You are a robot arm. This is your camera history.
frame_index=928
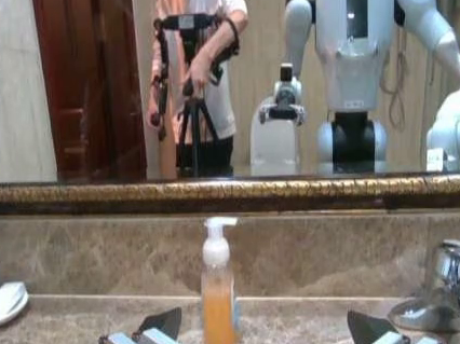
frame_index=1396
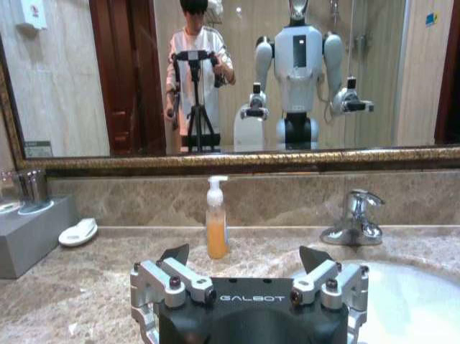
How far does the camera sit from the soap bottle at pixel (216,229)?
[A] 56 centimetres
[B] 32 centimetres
A
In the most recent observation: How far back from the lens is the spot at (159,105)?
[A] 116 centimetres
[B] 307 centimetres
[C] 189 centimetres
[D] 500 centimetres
C
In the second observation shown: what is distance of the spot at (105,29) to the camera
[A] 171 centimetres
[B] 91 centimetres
A
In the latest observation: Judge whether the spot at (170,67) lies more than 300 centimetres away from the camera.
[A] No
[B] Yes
A
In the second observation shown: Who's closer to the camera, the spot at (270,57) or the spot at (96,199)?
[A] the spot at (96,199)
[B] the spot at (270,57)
A
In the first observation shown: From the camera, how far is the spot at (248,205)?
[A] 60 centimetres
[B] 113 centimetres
A
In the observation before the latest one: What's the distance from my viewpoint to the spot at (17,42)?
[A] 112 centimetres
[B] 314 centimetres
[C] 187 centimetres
A
